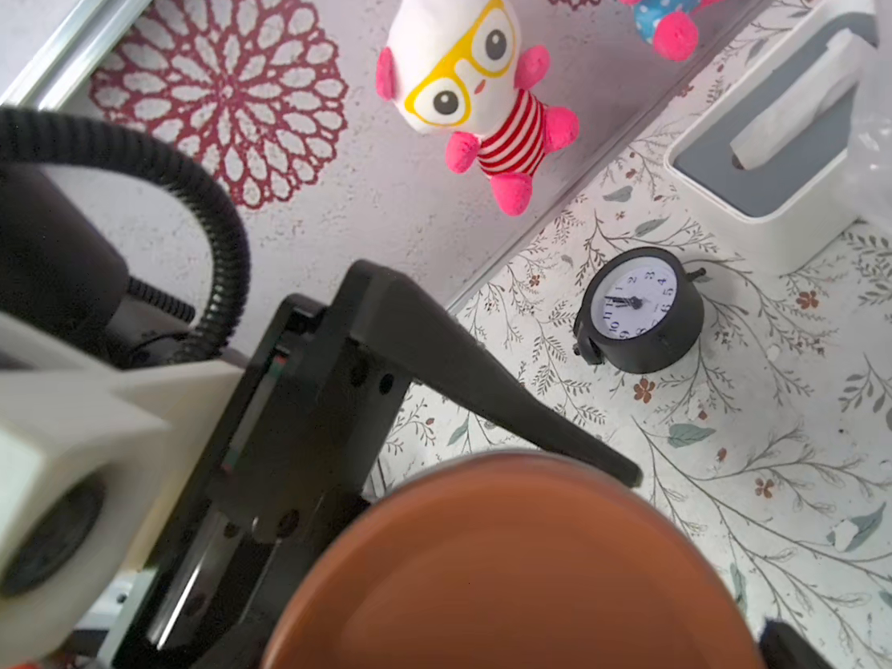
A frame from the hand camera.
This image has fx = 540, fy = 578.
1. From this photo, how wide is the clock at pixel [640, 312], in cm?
About 9.4 cm
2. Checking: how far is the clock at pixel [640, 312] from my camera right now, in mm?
About 402 mm
